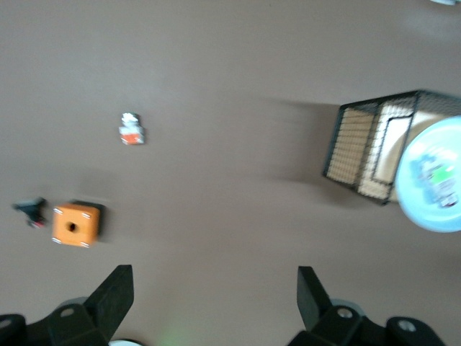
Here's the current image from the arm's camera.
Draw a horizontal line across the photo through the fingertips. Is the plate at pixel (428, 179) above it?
yes
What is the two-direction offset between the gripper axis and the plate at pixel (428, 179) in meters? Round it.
0.32 to the right and 0.03 up
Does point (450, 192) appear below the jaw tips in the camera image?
no
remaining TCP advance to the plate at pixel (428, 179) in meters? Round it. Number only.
0.28
